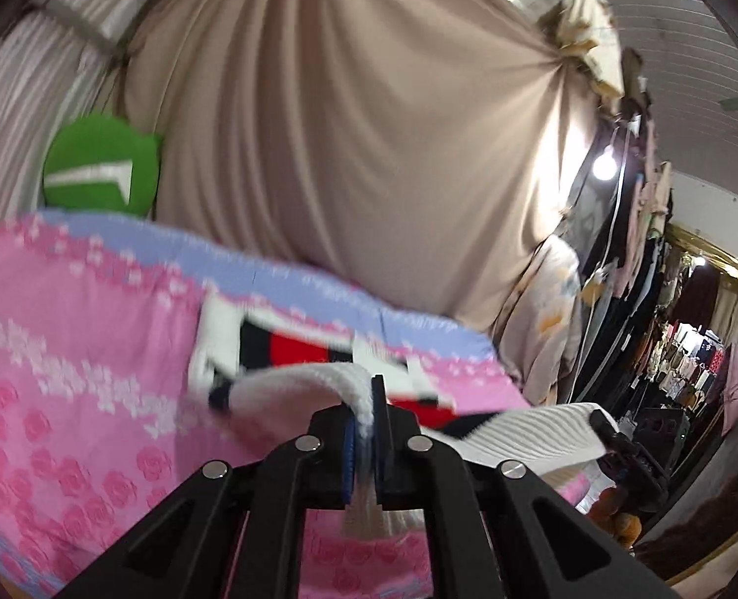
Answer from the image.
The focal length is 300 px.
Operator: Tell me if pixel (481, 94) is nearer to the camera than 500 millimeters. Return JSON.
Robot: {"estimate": false}
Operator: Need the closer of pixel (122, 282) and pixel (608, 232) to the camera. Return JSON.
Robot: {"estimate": "pixel (122, 282)"}
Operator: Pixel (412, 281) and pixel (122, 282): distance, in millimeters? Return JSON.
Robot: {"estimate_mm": 781}
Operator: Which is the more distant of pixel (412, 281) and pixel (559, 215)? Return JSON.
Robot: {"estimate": "pixel (559, 215)"}
